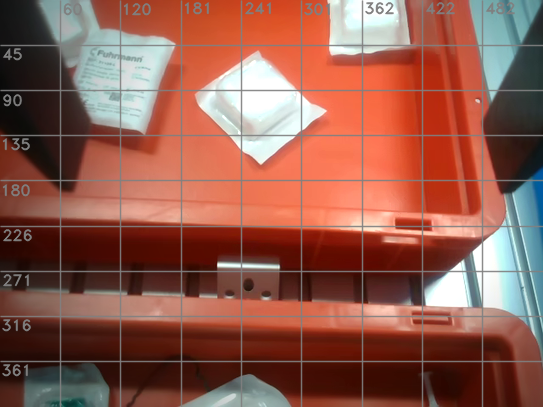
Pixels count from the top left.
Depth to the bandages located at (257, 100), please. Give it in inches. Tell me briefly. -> Depth: 15.7 in.
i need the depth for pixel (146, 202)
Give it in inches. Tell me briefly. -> Somewhere near 11.9 in.
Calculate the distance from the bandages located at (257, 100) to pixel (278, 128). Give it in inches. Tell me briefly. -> 1.1 in
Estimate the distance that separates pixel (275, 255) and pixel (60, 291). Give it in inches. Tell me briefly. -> About 5.9 in apart.
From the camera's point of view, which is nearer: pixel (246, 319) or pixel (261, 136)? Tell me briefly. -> Going with pixel (246, 319).
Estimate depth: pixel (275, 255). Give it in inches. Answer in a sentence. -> The camera is 13.3 in from pixel (275, 255).
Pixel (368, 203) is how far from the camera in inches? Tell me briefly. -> 15.6 in, roughly.
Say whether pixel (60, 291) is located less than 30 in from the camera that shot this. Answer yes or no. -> Yes
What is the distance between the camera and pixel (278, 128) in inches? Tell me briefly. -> Approximately 16.2 in.
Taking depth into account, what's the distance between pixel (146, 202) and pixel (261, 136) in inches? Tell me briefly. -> roughly 5.3 in
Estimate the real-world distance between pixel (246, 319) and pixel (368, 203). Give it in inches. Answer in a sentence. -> That's roughly 6.3 in.
